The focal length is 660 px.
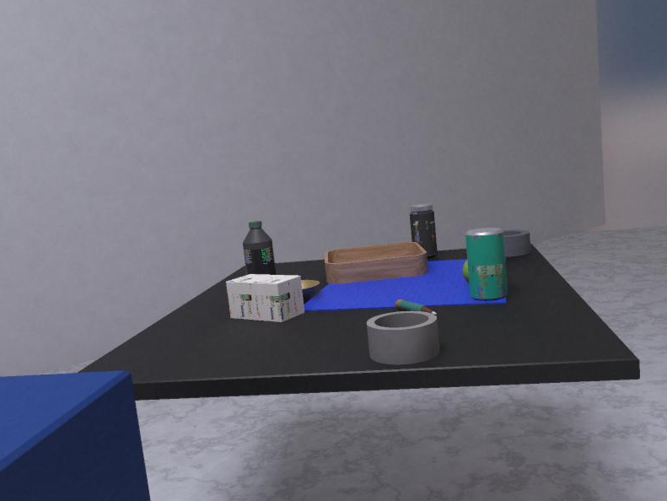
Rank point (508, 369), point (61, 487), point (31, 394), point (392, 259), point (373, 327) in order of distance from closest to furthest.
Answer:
point (61, 487) < point (31, 394) < point (508, 369) < point (373, 327) < point (392, 259)

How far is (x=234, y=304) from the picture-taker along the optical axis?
123.1 cm

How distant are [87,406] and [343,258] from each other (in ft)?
3.842

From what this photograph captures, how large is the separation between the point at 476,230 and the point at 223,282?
70.1 centimetres

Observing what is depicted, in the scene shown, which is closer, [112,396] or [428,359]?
[112,396]

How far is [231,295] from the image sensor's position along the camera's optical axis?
1232mm

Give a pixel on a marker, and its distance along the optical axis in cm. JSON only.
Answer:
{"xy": [412, 306], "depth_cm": 112.9}

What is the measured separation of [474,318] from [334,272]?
0.449m

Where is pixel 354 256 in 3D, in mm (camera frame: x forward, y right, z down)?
(1660, 53, 16)

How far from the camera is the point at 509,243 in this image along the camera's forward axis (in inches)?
61.31

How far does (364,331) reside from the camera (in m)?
1.056

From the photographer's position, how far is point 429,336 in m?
0.886

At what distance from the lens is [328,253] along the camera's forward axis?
5.349 ft

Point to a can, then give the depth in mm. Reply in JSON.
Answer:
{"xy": [486, 264], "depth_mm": 1149}

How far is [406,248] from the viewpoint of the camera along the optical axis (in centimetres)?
165.4

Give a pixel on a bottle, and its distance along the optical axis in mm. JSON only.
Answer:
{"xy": [258, 250], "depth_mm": 1506}

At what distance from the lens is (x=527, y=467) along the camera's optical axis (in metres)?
1.770

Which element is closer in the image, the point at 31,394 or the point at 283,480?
the point at 31,394

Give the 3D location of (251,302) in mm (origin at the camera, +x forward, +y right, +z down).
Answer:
(1205, -150, 95)

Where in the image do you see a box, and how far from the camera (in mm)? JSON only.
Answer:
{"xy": [266, 297], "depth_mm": 1182}

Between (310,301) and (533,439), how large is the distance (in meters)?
0.998
